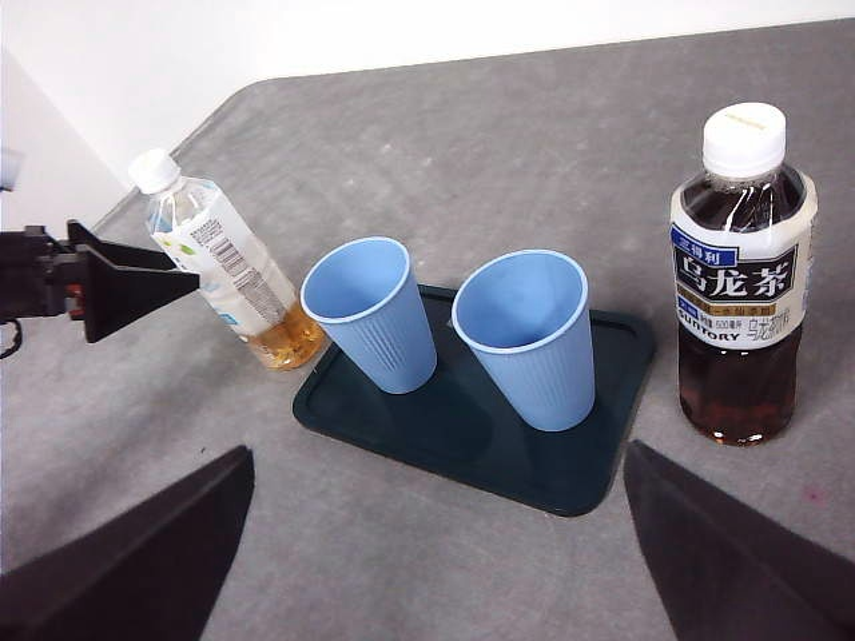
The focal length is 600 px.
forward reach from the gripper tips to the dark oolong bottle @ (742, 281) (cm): 15.2
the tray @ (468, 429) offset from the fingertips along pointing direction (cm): 27.4
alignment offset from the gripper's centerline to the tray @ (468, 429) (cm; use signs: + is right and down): [2.1, 16.1]
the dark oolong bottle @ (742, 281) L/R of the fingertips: right
